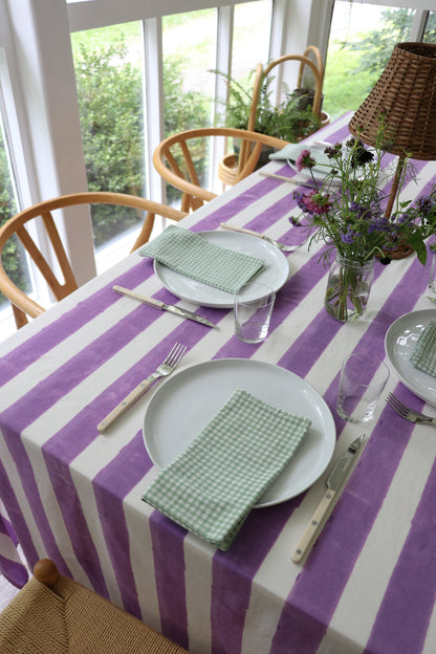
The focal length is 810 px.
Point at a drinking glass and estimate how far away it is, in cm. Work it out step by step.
Position in the image: (361, 387)
Edges: (351, 421), (369, 354)
Span in the image = sqrt((369 - 351)^2 + (421 - 354)^2) = 69 px
True span ≈ 9.7 cm
Depth = focal length * true span / span in the image = 810 * 9.7 / 69 = 113.9 cm
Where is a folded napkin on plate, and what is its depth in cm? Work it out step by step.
Position in the image: (226, 469)
Edges: (174, 521), (281, 410)
Span in the image = sqrt((281 - 174)^2 + (521 - 410)^2) = 154 px
True span ≈ 19.7 cm
Depth = focal length * true span / span in the image = 810 * 19.7 / 154 = 103.6 cm
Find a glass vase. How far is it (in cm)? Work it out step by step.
Position in the image: (348, 288)
Edges: (341, 321), (355, 261)
Span in the image = sqrt((355 - 341)^2 + (321 - 261)^2) = 62 px
True span ≈ 9.9 cm
Depth = focal length * true span / span in the image = 810 * 9.9 / 62 = 129.3 cm
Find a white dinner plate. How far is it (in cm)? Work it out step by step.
Position in the image: (211, 396)
Edges: (152, 398), (334, 436)
Span in the image = sqrt((334 - 152)^2 + (436 - 398)^2) = 186 px
True span ≈ 26.0 cm
Depth = focal length * true span / span in the image = 810 * 26.0 / 186 = 113.2 cm
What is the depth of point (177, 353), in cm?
122.8
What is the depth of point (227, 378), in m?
1.179
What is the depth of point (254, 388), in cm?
116.6
